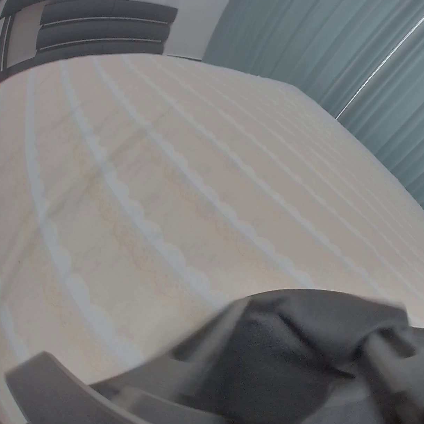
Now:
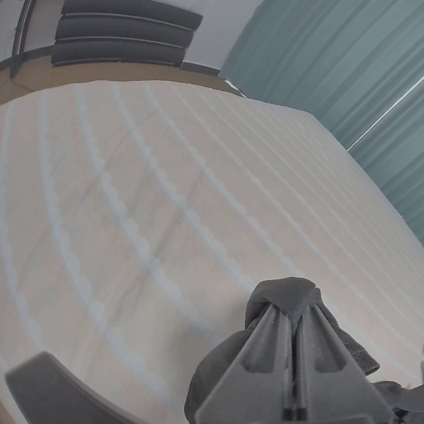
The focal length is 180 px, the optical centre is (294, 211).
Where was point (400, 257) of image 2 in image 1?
[400, 210]
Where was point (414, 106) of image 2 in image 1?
[399, 68]
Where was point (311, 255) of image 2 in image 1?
[289, 182]
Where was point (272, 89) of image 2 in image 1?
[255, 69]
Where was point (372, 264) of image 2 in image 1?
[367, 207]
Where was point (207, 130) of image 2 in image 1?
[180, 82]
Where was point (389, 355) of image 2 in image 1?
[399, 302]
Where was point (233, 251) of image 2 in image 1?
[194, 164]
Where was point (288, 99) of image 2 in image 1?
[271, 77]
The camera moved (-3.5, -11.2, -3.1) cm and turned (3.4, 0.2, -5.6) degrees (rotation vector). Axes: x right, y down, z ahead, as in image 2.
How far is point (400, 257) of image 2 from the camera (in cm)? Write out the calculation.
Match in image 1: (400, 210)
Lens distortion: too large to triangulate
Depth by eye ≈ 63.7 cm
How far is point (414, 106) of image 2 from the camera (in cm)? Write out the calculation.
Match in image 1: (399, 68)
Lens distortion: too large to triangulate
Depth by eye ≈ 102.4 cm
